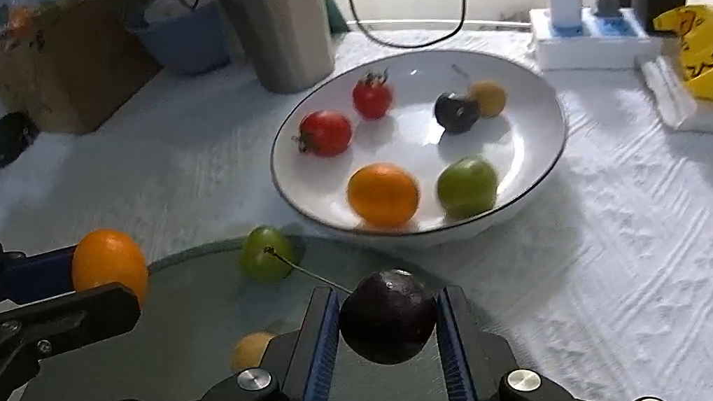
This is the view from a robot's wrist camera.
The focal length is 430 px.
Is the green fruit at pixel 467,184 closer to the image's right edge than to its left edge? yes
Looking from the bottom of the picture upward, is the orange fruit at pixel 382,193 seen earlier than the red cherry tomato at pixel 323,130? yes
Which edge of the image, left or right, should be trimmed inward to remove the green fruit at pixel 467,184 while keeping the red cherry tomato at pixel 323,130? right
